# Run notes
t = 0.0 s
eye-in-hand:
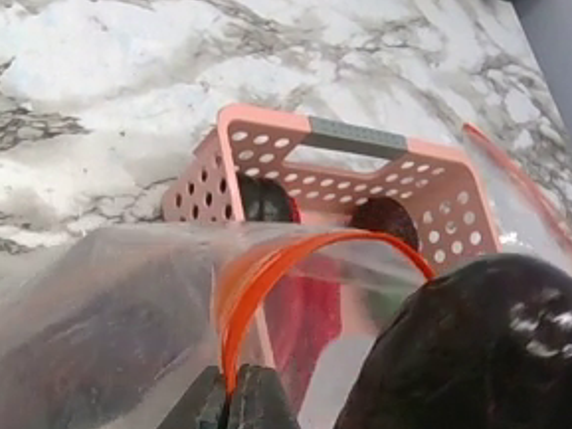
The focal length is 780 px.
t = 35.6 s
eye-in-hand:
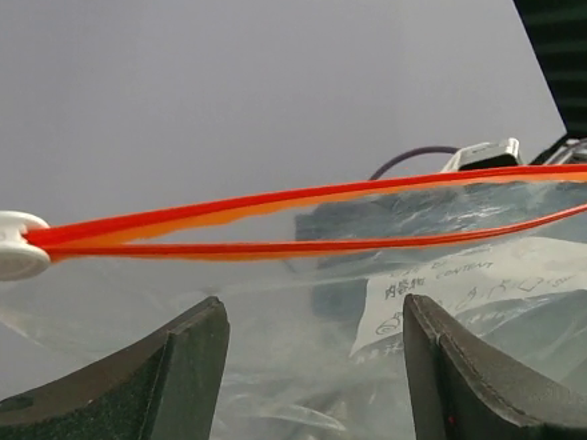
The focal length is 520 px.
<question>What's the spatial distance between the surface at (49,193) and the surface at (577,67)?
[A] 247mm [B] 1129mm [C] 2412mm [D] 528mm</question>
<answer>[C] 2412mm</answer>
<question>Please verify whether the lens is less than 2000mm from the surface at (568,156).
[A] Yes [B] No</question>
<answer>[A] Yes</answer>
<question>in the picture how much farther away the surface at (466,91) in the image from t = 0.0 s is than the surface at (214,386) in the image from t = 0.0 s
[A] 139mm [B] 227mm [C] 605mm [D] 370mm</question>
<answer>[C] 605mm</answer>
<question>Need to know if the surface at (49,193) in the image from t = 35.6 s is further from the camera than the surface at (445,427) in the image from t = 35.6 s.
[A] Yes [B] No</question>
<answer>[A] Yes</answer>
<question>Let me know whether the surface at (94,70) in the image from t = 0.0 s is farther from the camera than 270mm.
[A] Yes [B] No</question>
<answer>[A] Yes</answer>
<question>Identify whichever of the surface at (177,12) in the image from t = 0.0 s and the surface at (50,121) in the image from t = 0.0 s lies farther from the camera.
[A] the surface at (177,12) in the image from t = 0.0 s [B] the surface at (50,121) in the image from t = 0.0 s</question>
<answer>[A] the surface at (177,12) in the image from t = 0.0 s</answer>
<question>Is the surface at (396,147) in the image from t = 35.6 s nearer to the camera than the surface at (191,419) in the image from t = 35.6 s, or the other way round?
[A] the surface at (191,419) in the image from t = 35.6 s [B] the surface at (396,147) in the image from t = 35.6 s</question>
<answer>[A] the surface at (191,419) in the image from t = 35.6 s</answer>
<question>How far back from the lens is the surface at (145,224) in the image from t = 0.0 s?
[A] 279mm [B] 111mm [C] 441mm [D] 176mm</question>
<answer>[C] 441mm</answer>
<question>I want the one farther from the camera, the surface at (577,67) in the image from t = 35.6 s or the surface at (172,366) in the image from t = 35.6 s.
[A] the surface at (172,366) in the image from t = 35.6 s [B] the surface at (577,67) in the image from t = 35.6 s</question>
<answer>[B] the surface at (577,67) in the image from t = 35.6 s</answer>
